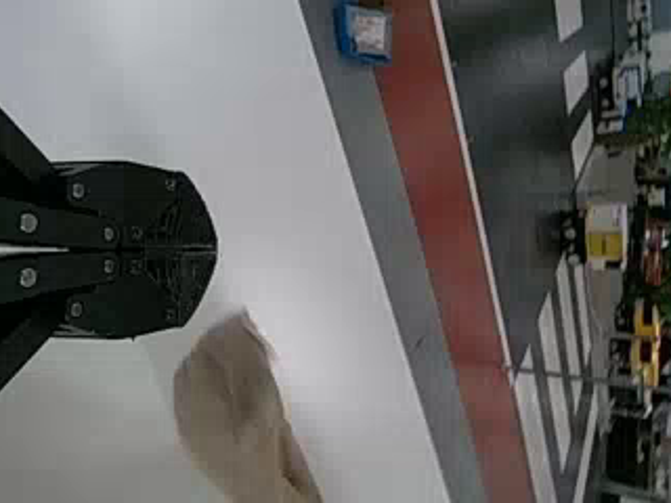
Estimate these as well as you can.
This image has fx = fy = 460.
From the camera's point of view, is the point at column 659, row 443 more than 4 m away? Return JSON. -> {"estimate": true}
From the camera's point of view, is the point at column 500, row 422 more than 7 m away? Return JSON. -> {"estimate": false}
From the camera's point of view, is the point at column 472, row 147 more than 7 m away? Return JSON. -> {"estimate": false}
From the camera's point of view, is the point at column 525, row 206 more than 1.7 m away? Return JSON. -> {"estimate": true}
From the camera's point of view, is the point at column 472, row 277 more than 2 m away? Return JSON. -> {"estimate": true}
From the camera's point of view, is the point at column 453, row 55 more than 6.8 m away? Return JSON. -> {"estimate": false}
